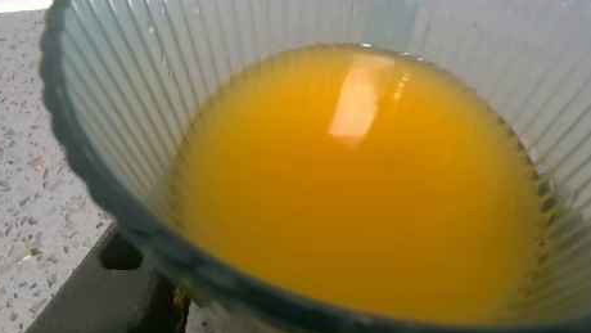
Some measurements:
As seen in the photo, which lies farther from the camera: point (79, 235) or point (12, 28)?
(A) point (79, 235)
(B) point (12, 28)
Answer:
B
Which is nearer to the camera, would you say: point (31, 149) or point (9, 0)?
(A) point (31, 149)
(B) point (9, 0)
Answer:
A
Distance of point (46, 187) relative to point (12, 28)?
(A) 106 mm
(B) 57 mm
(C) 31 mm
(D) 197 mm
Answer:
A
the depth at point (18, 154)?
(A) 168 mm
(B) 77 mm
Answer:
A
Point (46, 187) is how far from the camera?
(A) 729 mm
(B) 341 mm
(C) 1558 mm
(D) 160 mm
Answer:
D
